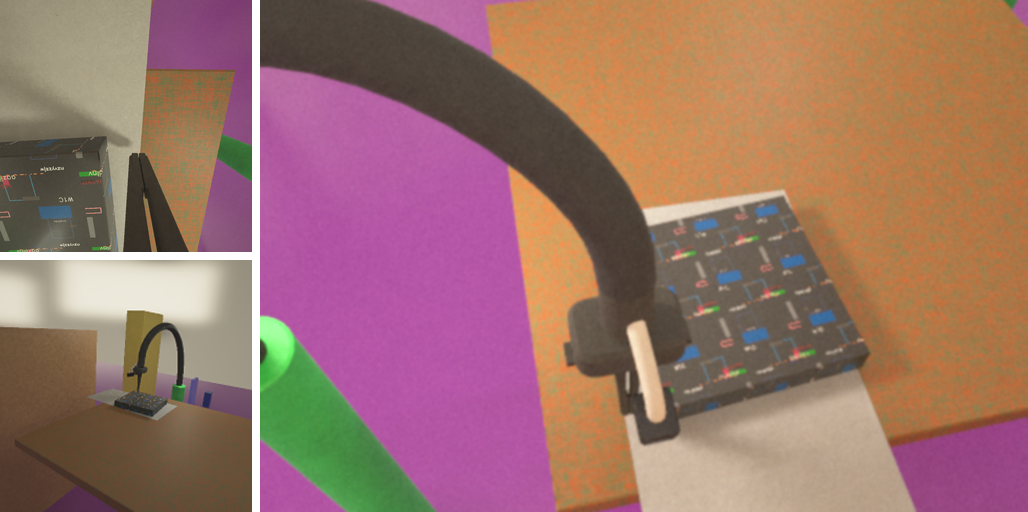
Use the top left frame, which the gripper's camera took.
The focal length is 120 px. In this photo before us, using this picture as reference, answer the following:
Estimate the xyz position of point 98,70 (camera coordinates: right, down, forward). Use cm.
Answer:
(-2.2, -4.5, 9.9)

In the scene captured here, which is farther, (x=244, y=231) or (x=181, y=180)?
(x=244, y=231)

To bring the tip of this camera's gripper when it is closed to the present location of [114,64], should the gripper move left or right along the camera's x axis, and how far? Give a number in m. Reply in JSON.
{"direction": "left", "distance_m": 0.019}

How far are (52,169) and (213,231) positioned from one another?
1759 mm

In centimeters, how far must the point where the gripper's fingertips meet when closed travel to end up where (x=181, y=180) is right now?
5.8

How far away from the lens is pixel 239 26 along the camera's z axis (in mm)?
779

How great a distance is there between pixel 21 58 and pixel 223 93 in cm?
16.9

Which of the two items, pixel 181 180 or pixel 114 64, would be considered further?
pixel 181 180

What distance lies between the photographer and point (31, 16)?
9.0 cm

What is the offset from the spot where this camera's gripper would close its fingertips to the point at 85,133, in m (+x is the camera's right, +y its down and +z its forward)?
(-0.048, -0.020, 0.009)

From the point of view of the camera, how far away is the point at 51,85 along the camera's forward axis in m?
0.102

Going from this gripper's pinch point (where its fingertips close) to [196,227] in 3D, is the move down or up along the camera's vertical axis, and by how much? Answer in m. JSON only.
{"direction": "down", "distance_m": 0.091}

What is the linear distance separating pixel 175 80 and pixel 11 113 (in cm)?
14.7

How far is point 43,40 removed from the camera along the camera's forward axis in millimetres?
94

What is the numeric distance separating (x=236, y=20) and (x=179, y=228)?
120.6cm

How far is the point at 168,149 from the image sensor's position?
0.115m

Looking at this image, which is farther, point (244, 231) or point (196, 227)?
point (244, 231)

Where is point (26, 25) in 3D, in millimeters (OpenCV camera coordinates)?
(-76, -77, 92)

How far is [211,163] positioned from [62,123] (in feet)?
0.485

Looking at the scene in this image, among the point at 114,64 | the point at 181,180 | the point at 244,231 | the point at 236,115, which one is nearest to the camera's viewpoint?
the point at 114,64

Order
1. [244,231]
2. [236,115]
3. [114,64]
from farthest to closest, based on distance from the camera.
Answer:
[244,231] > [236,115] > [114,64]

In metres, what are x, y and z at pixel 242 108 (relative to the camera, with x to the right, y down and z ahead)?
(0.875, -0.130, 0.905)

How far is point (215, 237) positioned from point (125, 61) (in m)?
1.853

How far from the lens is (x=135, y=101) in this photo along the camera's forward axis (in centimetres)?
10.4

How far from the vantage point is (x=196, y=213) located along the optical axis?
5.24 inches

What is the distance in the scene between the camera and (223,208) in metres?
1.124

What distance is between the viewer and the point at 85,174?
0.085m
